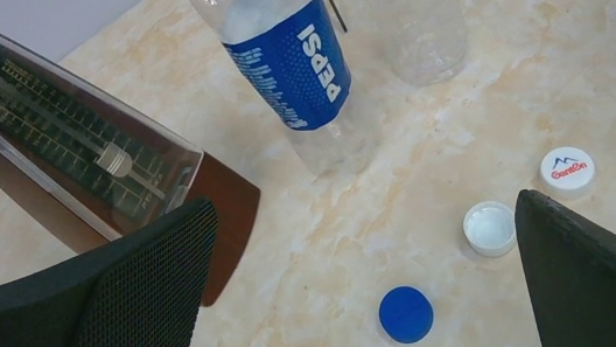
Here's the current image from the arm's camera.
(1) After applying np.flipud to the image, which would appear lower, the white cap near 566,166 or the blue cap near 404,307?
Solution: the white cap
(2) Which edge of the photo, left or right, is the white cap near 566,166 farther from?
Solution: left
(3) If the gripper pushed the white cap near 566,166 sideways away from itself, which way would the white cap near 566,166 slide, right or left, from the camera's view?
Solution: right
